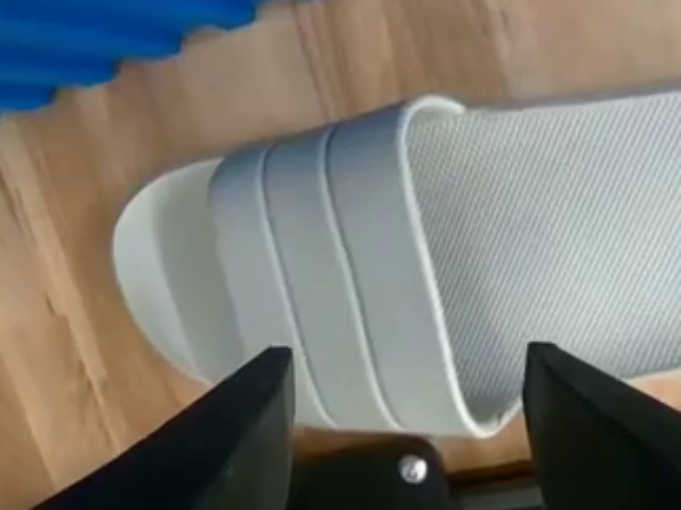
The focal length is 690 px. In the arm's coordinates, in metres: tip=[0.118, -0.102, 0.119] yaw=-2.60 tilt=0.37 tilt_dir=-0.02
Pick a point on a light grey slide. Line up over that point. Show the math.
Light grey slide: at (570, 237)
Going straight down, the gripper lands at: (504, 253)
Gap right in the picture: about 0.020 m
Gap up in the picture: about 0.006 m
Picture right, in the arm's axes = (cos(yaw), sin(yaw)) = (cos(-2.60), sin(-2.60)) = (-0.857, -0.516)
Picture up, in the arm's axes = (-sin(yaw), cos(yaw)) = (0.516, -0.857)
Move = gap right * picture right + gap up * picture up = 0.020 * (-0.857, -0.516) + 0.006 * (0.516, -0.857) = (-0.014, -0.015) m
New position = tip + move = (0.118, -0.102) + (-0.014, -0.015) = (0.104, -0.117) m
Length of the move = sqrt((-0.014)^2 + (-0.015)^2) = 0.021 m
Lined up already (within 0.02 m)? 0.021 >= 0.02, so no
